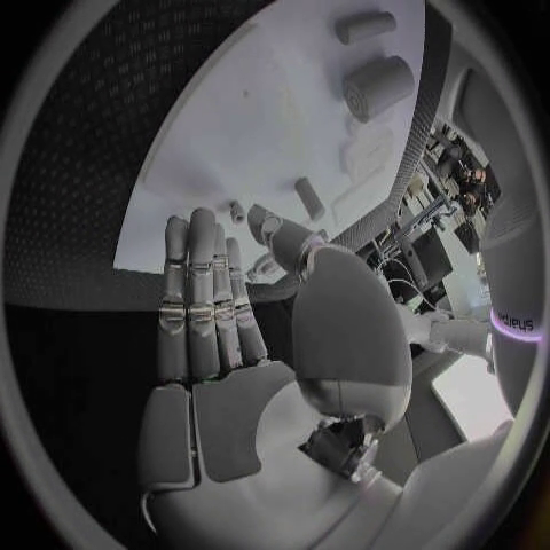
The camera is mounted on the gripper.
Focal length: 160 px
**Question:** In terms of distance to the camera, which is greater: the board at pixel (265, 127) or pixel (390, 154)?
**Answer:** That would be pixel (390, 154).

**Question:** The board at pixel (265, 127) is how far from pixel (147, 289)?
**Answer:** Around 9.7 in, point to point.

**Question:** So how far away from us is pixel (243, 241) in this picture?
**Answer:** I'd estimate 8.1 in.

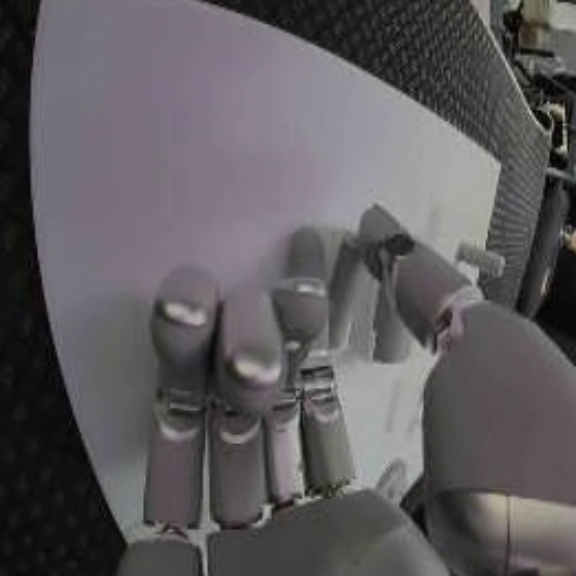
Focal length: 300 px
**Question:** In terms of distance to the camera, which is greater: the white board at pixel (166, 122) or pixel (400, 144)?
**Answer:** That would be pixel (400, 144).

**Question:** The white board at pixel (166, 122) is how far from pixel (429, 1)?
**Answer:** Around 6.9 in, point to point.

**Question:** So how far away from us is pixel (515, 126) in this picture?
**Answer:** I'd estimate 11.5 in.

